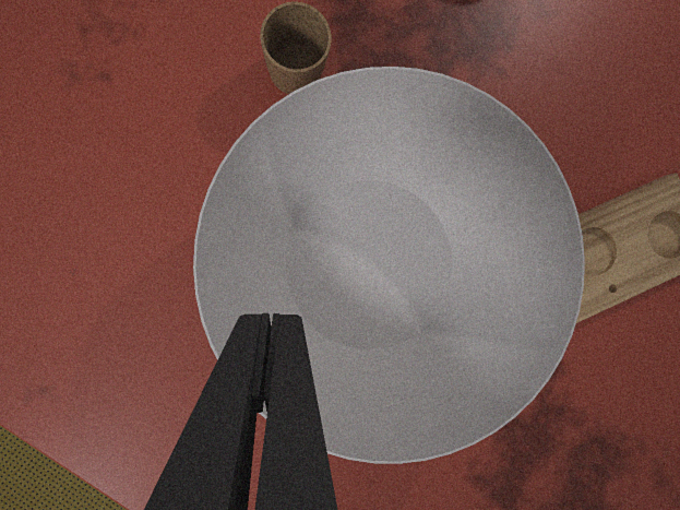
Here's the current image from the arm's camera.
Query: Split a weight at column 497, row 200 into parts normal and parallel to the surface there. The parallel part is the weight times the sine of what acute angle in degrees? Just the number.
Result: 57
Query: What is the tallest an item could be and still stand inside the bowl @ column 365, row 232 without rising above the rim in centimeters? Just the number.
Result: 7
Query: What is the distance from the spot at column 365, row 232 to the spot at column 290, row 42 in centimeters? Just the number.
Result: 12
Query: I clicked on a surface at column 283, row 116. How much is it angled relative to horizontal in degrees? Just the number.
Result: 76
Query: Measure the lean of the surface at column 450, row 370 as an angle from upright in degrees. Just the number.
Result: 35
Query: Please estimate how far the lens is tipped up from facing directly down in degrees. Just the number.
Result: 6
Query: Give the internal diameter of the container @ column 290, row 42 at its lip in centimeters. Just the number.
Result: 3
